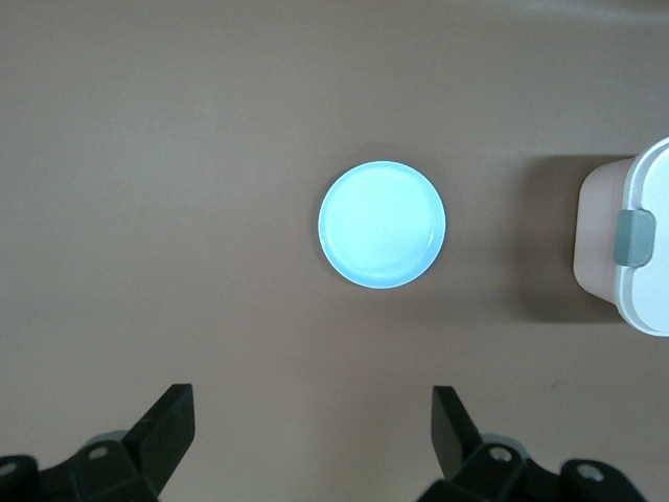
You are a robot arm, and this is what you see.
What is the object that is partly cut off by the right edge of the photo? A white lidded container
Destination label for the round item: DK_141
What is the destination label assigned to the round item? DK_141
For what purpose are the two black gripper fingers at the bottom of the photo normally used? They are normally used to grasp and hold objects.
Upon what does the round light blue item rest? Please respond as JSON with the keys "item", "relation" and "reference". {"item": "round light blue item", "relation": "on", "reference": "plain grey surface"}
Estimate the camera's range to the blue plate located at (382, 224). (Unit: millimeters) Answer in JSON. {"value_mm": 606}
